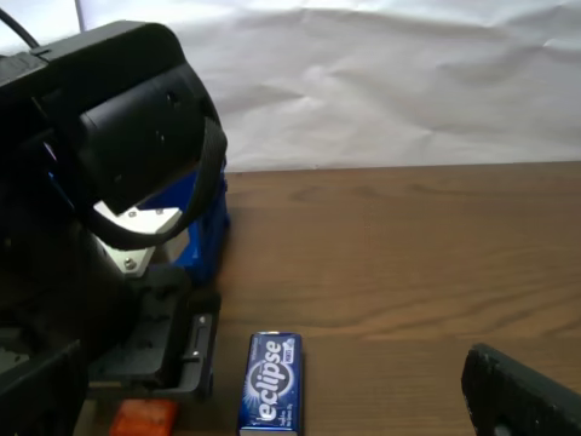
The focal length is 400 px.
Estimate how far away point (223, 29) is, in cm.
50.9
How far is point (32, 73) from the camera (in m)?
0.128
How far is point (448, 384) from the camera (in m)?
0.279
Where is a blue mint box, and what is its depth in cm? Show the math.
Pixel: (271, 406)
Edge pixels: (245, 383), (301, 383)
Span in pixels = 301 - 245 = 56 px
True span ≈ 3.7 cm
Distance = focal length · true span / span in pixels = 400 · 3.7 / 56 = 26.4 cm
